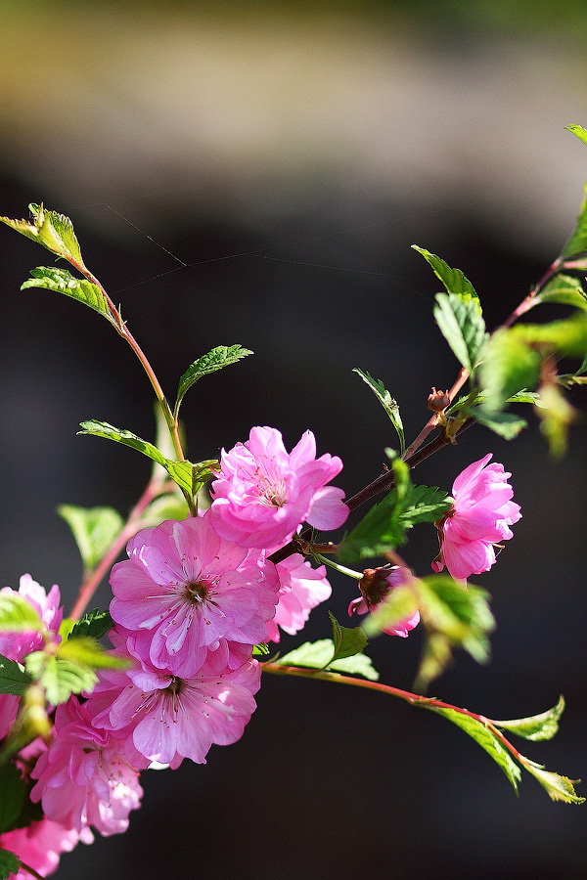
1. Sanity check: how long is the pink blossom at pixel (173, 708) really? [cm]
3.5
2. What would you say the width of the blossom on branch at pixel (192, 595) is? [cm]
3.4
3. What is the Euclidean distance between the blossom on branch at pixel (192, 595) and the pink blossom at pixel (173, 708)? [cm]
2.4
